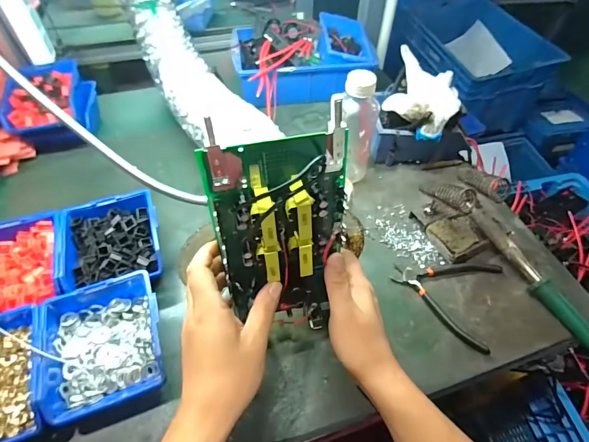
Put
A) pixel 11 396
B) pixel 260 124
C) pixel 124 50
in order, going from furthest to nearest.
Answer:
pixel 124 50, pixel 260 124, pixel 11 396

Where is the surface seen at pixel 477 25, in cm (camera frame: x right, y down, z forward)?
(85.4, -91.1, 167.8)

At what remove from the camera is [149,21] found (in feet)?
2.400

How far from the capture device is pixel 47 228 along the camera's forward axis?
0.498 metres

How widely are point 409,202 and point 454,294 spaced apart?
6.79 inches

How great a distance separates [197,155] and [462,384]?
0.400m

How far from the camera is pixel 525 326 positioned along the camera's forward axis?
47.5 centimetres

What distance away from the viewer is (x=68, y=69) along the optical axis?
659mm

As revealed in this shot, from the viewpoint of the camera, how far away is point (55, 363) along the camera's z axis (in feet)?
1.285

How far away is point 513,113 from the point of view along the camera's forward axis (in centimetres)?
145.3

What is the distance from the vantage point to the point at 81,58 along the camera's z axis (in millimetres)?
1139

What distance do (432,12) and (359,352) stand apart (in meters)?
1.936

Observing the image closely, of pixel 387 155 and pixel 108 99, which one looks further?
pixel 108 99

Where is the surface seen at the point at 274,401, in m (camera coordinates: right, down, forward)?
(-0.023, 0.204, 0.408)

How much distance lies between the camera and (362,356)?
0.339 metres

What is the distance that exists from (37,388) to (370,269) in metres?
0.409

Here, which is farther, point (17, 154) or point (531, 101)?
point (531, 101)

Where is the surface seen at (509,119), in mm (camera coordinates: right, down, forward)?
(884, -417, 1476)

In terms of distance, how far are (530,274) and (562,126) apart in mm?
1481

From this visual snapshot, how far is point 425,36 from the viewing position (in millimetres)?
1479

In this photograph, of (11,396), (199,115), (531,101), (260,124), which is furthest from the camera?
(531,101)

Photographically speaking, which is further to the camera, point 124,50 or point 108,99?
point 124,50

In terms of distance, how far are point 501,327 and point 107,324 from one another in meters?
0.501
